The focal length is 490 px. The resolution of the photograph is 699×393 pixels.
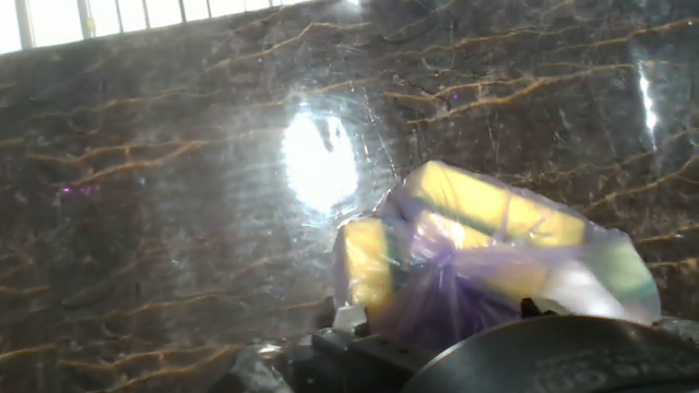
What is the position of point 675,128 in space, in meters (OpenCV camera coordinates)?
(0.236, -0.053, 0.368)

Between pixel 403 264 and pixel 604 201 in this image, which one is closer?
pixel 403 264

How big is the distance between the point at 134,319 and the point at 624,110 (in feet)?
1.26

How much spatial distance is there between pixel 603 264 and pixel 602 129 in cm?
14.0

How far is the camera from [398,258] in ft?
0.86

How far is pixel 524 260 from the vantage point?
0.26m

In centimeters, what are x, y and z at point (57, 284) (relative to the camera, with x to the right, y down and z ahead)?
(-21.0, 5.9, 34.9)

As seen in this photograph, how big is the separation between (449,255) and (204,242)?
0.616ft

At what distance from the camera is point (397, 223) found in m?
0.27

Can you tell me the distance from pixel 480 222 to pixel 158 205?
0.741ft

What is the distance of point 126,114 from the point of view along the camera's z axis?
35.8 centimetres

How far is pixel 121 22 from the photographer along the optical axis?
362 mm

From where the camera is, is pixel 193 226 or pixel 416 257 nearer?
pixel 416 257

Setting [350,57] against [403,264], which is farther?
[350,57]

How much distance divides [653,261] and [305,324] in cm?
25.7

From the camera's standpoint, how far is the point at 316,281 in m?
0.35

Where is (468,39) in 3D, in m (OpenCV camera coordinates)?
(0.082, -0.118, 0.366)

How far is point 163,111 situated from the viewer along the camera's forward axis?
0.36 metres

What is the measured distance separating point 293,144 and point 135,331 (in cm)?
17.2

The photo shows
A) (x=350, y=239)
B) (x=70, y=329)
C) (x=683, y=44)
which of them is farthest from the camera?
(x=683, y=44)

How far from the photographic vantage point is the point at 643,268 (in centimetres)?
27.8

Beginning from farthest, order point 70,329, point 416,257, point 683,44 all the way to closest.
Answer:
point 683,44 > point 70,329 > point 416,257

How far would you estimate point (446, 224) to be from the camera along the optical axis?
25.7 cm
